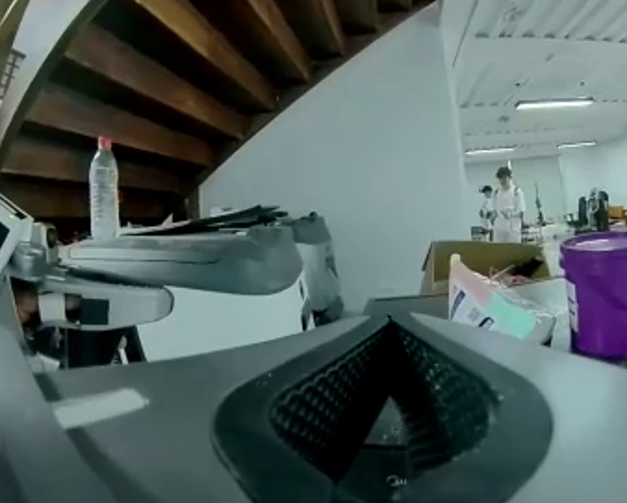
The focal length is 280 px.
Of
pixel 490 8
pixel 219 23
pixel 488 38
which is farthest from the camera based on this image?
pixel 488 38

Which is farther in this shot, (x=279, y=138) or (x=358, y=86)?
(x=279, y=138)

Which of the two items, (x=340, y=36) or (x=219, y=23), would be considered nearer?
(x=219, y=23)

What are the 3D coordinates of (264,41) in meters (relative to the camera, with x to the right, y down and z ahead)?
(-0.292, -0.960, 1.131)

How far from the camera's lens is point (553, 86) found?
226.2 centimetres

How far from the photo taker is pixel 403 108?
148.9cm

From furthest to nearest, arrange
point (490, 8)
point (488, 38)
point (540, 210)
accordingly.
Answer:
1. point (540, 210)
2. point (488, 38)
3. point (490, 8)

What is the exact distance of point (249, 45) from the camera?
3.808ft

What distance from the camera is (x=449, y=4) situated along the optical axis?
114.6 cm

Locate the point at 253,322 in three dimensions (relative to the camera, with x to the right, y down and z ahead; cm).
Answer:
(-11.0, 12.8, 53.7)

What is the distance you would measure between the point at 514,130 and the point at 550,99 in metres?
1.009

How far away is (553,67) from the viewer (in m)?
1.861

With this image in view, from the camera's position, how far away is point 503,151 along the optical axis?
11.381ft

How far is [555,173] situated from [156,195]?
528.5 centimetres

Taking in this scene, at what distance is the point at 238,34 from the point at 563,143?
5024 millimetres

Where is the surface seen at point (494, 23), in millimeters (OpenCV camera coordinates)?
(1389, -1835, 1456)

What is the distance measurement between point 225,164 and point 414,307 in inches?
61.82

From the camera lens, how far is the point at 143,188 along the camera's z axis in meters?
1.566

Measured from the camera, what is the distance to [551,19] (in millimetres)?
1208

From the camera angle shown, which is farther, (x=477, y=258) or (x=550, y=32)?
(x=550, y=32)

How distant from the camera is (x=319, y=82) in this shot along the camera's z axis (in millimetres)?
1561

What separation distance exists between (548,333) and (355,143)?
149.3 centimetres

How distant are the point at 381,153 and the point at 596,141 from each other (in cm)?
430.6
